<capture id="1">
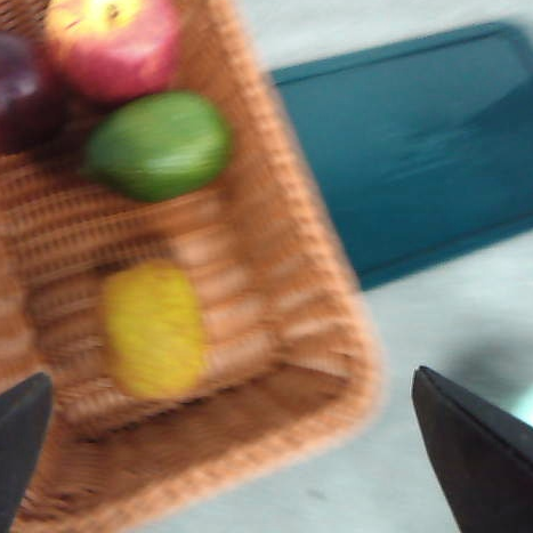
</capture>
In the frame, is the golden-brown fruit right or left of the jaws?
left
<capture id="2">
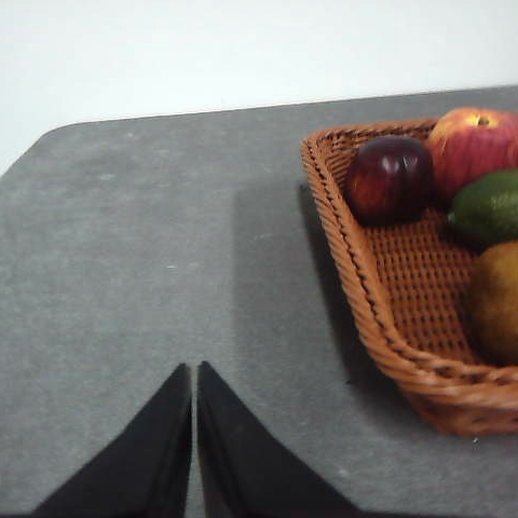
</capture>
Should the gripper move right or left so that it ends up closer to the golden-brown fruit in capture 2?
right
